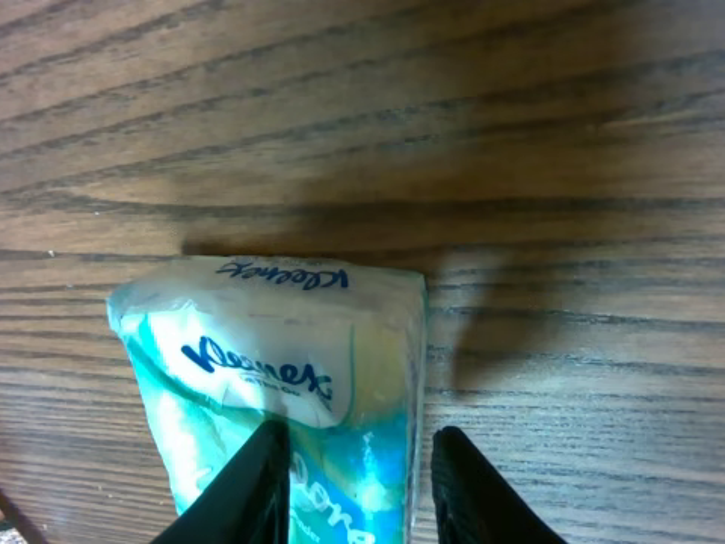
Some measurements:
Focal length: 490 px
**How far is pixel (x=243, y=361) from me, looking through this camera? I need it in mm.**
Roughly 84 mm.

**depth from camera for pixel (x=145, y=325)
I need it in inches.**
The depth is 3.5 in.

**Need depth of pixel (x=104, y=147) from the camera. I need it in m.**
It's about 0.098 m away.

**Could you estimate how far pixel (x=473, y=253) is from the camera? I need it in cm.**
It's roughly 8.8 cm from the lens.

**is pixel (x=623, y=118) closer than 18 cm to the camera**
yes

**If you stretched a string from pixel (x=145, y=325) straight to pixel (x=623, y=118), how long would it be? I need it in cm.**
Around 8.7 cm.

